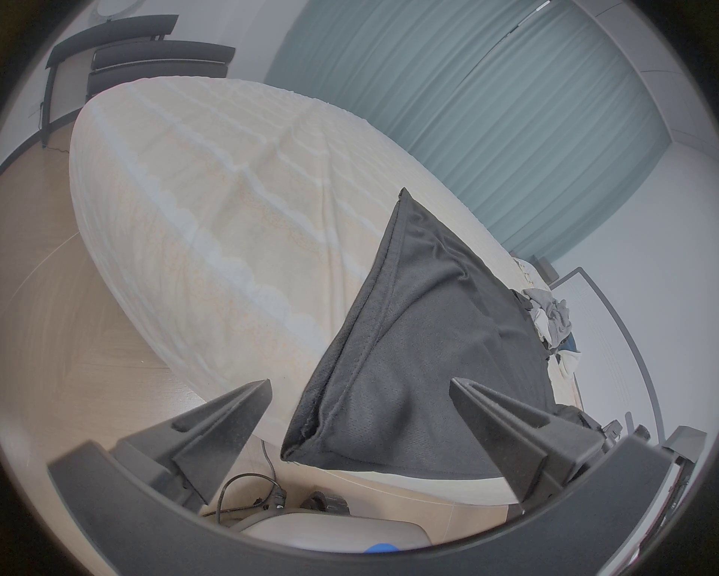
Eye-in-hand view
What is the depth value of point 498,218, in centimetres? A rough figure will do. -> Roughly 141 cm from the viewpoint.
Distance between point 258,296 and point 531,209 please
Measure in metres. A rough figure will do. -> 2.02 m or so.
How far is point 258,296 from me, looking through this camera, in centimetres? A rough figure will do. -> Its depth is about 11 cm.
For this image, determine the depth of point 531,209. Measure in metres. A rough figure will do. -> Point 531,209 sits about 1.24 m away.
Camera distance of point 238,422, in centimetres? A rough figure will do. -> Estimated at 6 cm.
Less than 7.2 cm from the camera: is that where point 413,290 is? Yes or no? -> no
